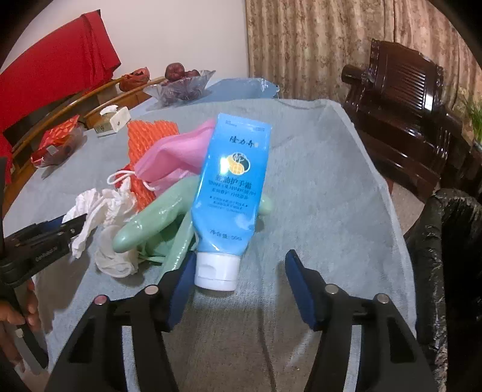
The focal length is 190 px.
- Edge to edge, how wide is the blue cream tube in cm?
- 4.4 centimetres or so.
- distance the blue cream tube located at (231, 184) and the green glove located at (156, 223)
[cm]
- Just about 6.0 centimetres.
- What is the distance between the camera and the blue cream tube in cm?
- The blue cream tube sits about 12.8 centimetres away.
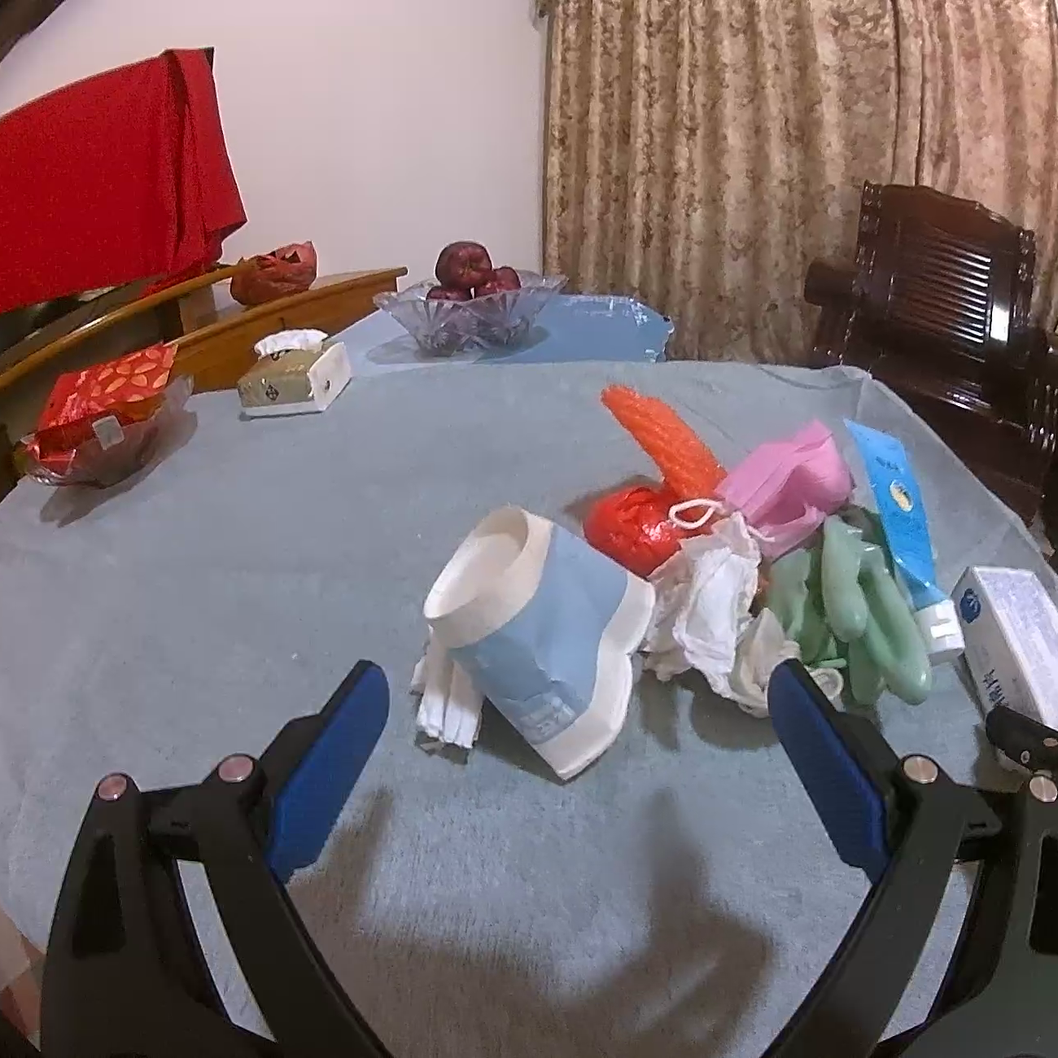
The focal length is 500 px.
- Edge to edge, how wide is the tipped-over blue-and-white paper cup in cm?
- 8.2 centimetres or so.
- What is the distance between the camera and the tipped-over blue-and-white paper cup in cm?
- The tipped-over blue-and-white paper cup sits about 14.9 centimetres away.
